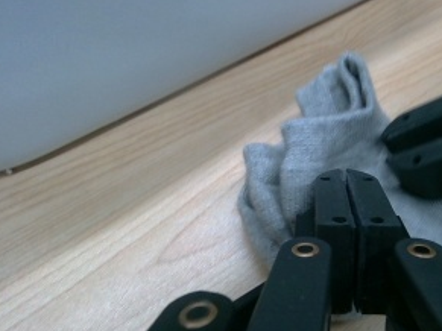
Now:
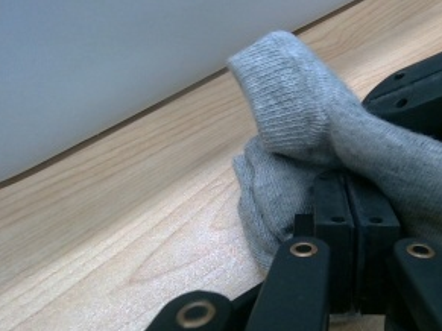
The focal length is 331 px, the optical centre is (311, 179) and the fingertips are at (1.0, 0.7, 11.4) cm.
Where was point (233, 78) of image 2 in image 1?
[246, 71]
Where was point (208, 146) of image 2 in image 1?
[226, 135]
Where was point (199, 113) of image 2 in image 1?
[215, 103]
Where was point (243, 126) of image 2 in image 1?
[258, 118]
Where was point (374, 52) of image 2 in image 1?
[379, 52]
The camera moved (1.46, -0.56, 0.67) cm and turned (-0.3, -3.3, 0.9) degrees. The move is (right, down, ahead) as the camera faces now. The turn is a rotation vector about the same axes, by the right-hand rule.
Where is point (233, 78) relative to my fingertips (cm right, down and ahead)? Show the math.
In image 1: (246, 71)
Lens distortion: small
Corrected for the turn = (246, 71) rotated by (0.3, 3.3, -0.9) degrees = (264, 71)
Parallax in x = 264 − 233 = 31 px
Pixels from centre = 264 − 311 = -47 px
Depth = (focal length × move right − pixels from centre × move ahead) / parallax = (331 × 1.46 − (-47) × 0.67) / 31 = (483.26 − (-31.49)) / 31 = 514.75 / 31 = 16.6 cm
Right of the camera = (x − centre x) × depth / focal length = (233 − 311) × 16.6 / 331 = -3.9 cm
Down from the camera = (y − centre y) × depth / focal length = (78 − 179) × 16.6 / 331 = -5.1 cm
Offset = (right, down, depth) − fingertips = (-3.9, -5.1, 16.6) − (1.0, 0.7, 11.4) = (-4.9, -5.8, 5.2) cm
Would closing now pinch that exact spot? no
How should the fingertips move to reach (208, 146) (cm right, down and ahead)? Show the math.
In image 1: (226, 135)
Lens distortion: small
Corrected for the turn = (226, 135) rotated by (0.3, 3.3, -0.9) degrees = (245, 135)
Parallax in x = 245 − 208 = 37 px
Pixels from centre = 245 − 311 = -66 px
Depth = (focal length × move right − pixels from centre × move ahead) / parallax = (331 × 1.46 − (-66) × 0.67) / 37 = (483.26 − (-44.22)) / 37 = 527.48 / 37 = 14.3 cm
Right of the camera = (x − centre x) × depth / focal length = (208 − 311) × 14.3 / 331 = -4.4 cm
Down from the camera = (y − centre y) × depth / focal length = (146 − 179) × 14.3 / 331 = -1.4 cm
Offset = (right, down, depth) − fingertips = (-4.4, -1.4, 14.3) − (1.0, 0.7, 11.4) = (-5.4, -2.1, 2.9) cm
Would closing now pinch that exact spot? no
